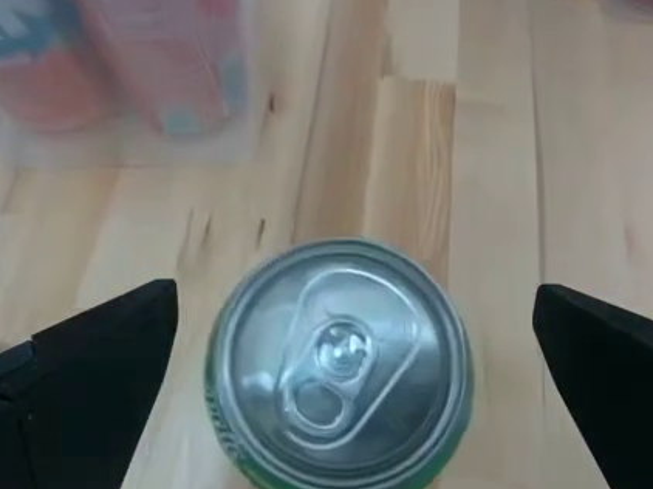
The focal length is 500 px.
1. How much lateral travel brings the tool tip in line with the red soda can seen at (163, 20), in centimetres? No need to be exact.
left: 7
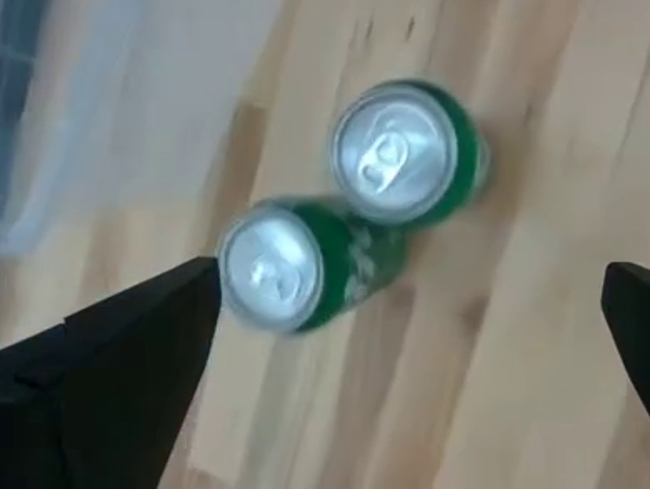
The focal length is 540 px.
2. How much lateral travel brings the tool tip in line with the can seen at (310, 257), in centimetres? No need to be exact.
left: 3
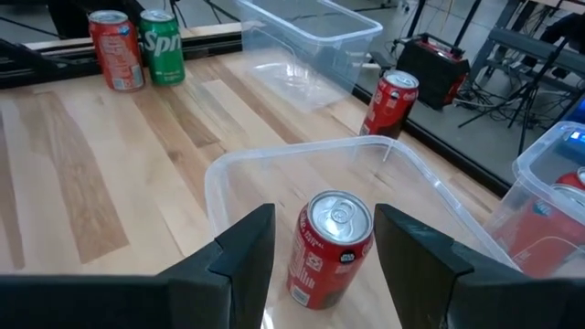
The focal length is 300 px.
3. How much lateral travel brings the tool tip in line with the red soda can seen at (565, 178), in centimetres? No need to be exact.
right: 29
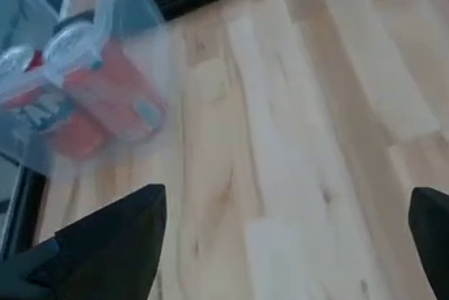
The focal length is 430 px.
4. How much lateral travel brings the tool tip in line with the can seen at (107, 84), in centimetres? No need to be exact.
left: 14
